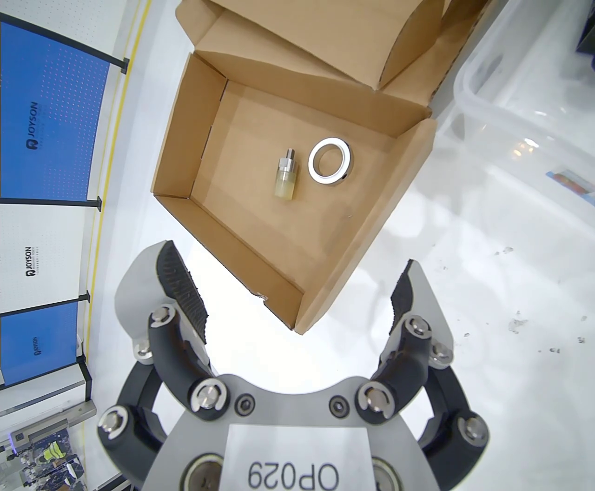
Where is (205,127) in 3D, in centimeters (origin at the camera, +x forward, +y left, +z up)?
(34.9, 12.8, 19.0)

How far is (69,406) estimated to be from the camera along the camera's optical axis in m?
2.859

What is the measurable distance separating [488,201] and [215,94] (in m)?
0.374

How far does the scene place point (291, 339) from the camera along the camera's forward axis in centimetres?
30.9

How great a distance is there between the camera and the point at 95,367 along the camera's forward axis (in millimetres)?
2768

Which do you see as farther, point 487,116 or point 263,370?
point 263,370

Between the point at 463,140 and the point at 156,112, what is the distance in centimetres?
180.6

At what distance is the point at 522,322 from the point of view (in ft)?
0.573

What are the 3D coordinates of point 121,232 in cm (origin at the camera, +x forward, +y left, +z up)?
(190.0, 143.6, 12.8)

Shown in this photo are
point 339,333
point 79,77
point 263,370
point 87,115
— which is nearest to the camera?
point 339,333

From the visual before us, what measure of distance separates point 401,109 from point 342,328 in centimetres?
22.7

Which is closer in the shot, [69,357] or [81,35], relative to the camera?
[81,35]

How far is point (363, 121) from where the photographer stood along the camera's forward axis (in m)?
0.219

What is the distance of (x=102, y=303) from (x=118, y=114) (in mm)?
1942

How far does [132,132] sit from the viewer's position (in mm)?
1624

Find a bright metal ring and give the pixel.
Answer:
(330,160)

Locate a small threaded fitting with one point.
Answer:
(287, 175)

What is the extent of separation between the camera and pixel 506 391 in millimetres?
181

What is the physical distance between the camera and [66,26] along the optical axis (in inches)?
46.94
